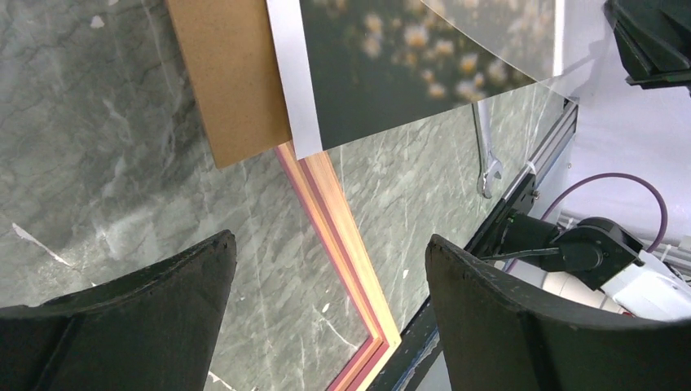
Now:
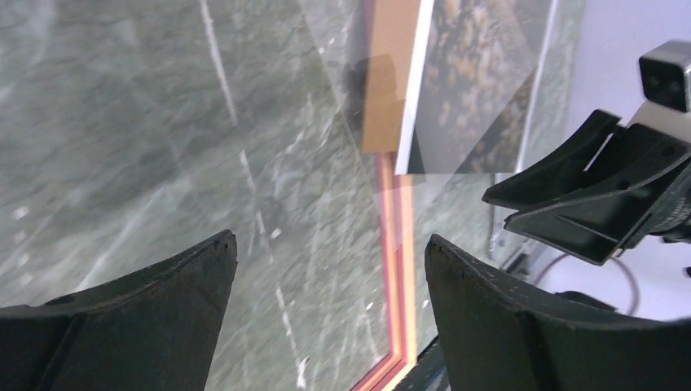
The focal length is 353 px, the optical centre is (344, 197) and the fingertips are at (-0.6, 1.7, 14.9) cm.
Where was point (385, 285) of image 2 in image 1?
[342, 279]
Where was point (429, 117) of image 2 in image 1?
[338, 64]
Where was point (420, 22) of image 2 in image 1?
out of view
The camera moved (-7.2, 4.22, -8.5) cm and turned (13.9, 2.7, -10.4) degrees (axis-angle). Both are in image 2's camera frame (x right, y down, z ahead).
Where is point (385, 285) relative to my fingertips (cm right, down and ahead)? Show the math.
In image 1: (342, 279)
Lens distortion: small
With the camera's turn undone = (342, 279) rotated by (-13.9, -2.7, 10.4) degrees = (300, 373)
Shift in y = 373 - 285 = 88 px
Pixels from centre = 373 - 197 = 176 px
Depth = (focal length * move down - pixels from centre * move ahead) / shift = (353 * 4.22 - 176 * (-8.5)) / 88 = (1489.66 - (-1496)) / 88 = 2985.66 / 88 = 33.9 cm
Right of the camera = (x - centre x) * depth / focal length = (385 - 344) * 33.9 / 353 = 3.9 cm
Down from the camera = (y - centre y) * depth / focal length = (285 - 197) * 33.9 / 353 = 8.5 cm
From the fingertips = (right, down, depth) - fingertips = (3.9, 8.5, 33.9) - (-0.6, 1.7, 14.9) = (4.5, 6.8, 19.0) cm
Would closing now pinch that exact spot? no
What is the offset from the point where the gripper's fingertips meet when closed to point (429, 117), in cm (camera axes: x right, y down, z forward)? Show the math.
In image 1: (338, 64)
Lens distortion: small
With the camera's turn undone = (338, 64) rotated by (-13.9, -2.7, 10.4) degrees = (337, 154)
Shift in x = 337 - 429 = -92 px
Pixels from centre = 337 - 344 = -7 px
Depth = (focal length * move right - pixels from centre * move ahead) / shift = (353 * (-7.2) - (-7) * (-8.5)) / (-92) = (-2541.6 - 59.5) / (-92) = -2601.1 / (-92) = 28.3 cm
Right of the camera = (x - centre x) * depth / focal length = (429 - 344) * 28.3 / 353 = 6.8 cm
Down from the camera = (y - centre y) * depth / focal length = (117 - 197) * 28.3 / 353 = -6.4 cm
From the fingertips = (right, down, depth) - fingertips = (6.8, -6.4, 28.3) - (-0.6, 1.7, 14.9) = (7.4, -8.1, 13.4) cm
Would closing now pinch that exact spot? no
